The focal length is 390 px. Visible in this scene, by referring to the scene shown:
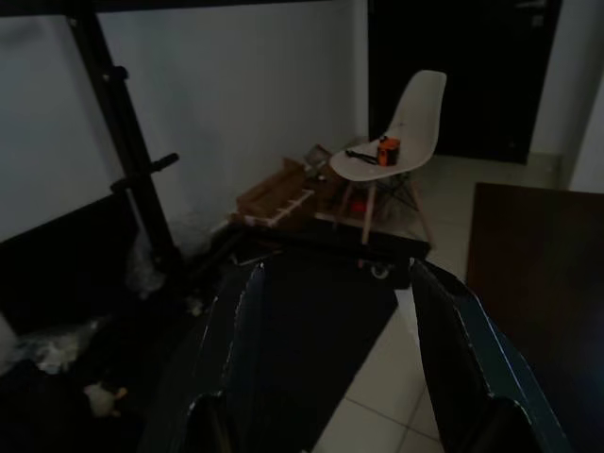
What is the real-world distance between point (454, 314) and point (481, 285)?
384 millimetres

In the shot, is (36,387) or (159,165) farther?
(159,165)

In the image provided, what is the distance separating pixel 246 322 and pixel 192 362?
1.7 cm

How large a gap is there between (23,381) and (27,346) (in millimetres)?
211

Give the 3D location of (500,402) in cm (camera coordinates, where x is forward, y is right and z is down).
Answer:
(6.6, 3.3, 3.1)

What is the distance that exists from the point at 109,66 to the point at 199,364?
1.07m

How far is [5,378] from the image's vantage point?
83.7 centimetres

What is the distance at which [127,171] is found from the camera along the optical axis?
41.53 inches

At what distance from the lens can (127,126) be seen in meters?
1.00

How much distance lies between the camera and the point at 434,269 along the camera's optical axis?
4.01 inches

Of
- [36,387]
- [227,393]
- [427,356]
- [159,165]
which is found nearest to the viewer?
[227,393]

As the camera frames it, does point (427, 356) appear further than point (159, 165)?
No

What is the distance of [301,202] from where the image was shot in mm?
1681

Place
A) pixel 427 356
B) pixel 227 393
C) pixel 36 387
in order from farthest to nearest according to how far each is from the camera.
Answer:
pixel 36 387
pixel 427 356
pixel 227 393

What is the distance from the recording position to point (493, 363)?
2.77 inches

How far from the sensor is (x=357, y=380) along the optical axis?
3.570 feet

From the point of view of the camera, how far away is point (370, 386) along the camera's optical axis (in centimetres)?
106.4

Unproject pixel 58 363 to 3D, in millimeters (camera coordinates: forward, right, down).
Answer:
(964, -630, 353)

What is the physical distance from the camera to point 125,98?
38.33 inches

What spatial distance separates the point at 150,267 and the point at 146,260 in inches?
1.05

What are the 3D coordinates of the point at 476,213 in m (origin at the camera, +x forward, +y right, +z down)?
(0.563, 0.249, -0.017)

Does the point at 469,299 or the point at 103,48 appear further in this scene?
the point at 103,48

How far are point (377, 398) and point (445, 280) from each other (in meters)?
1.05
